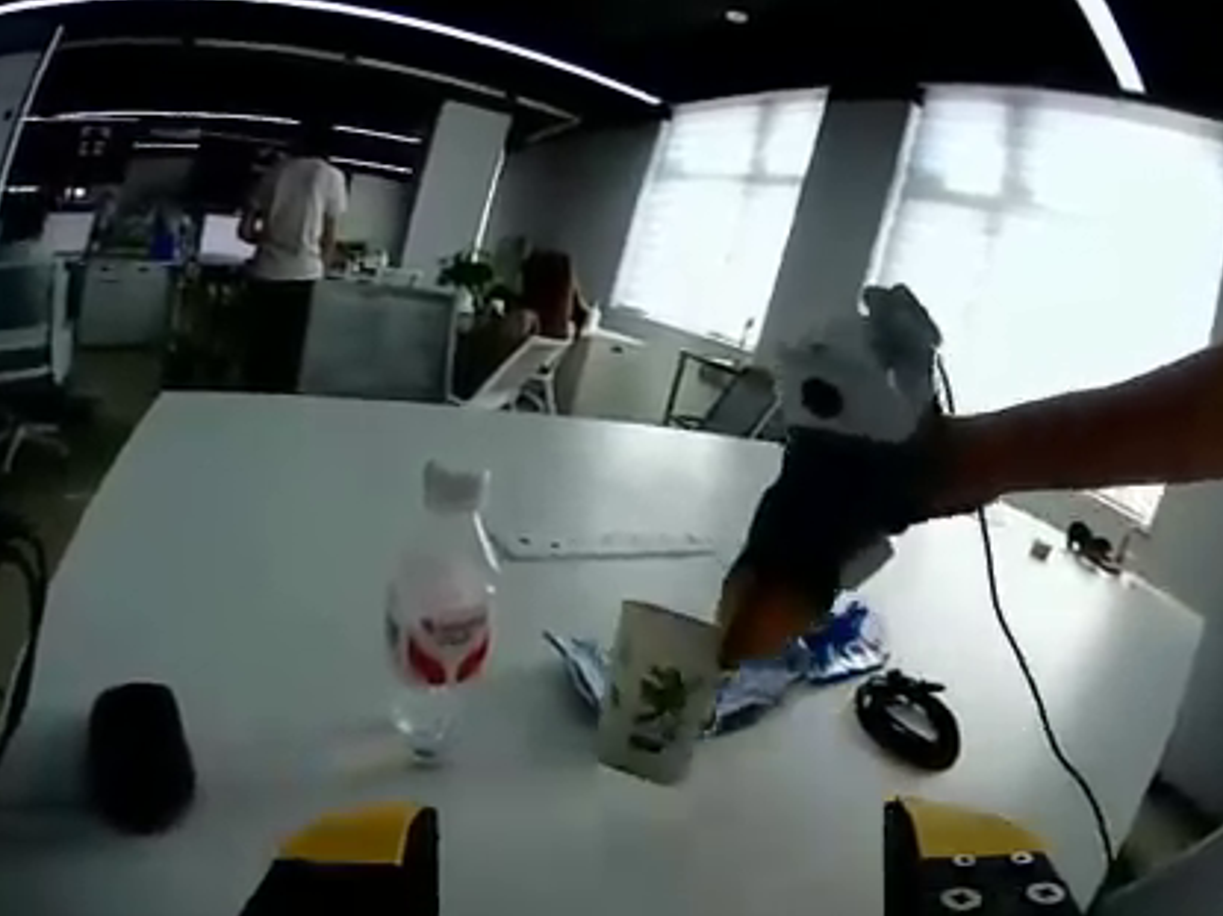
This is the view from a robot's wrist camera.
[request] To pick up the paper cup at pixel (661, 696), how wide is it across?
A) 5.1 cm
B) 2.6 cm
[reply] A
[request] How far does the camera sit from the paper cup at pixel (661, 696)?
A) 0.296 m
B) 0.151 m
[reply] A
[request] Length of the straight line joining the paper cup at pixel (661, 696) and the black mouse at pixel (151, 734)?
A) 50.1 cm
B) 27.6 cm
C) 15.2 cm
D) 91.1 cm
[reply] B
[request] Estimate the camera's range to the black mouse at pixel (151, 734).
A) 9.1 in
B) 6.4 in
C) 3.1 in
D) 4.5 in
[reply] A
